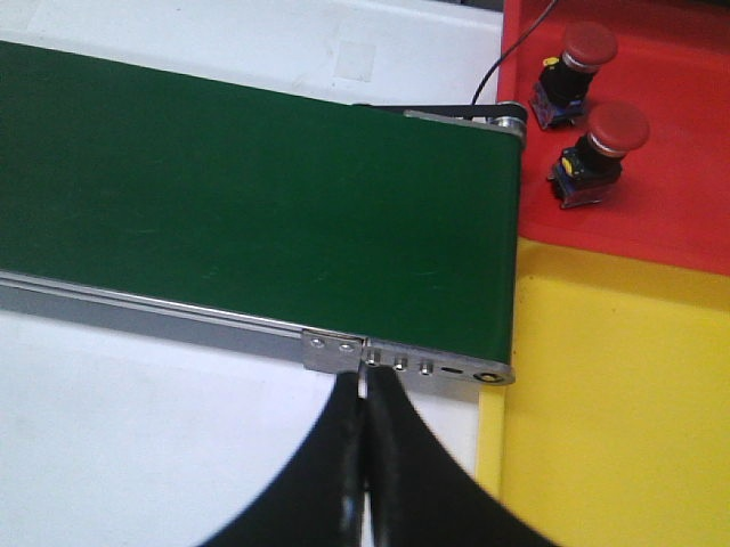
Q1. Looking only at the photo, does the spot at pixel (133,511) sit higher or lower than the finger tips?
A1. Lower

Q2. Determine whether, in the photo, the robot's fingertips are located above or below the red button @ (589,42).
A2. Below

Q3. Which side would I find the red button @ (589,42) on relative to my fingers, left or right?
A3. Right

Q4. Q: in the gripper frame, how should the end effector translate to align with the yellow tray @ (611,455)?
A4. 146mm right / 158mm down

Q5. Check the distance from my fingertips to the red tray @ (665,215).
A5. 381mm

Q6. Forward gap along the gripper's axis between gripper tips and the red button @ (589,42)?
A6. 317mm

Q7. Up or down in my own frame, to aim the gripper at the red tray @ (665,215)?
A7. Down

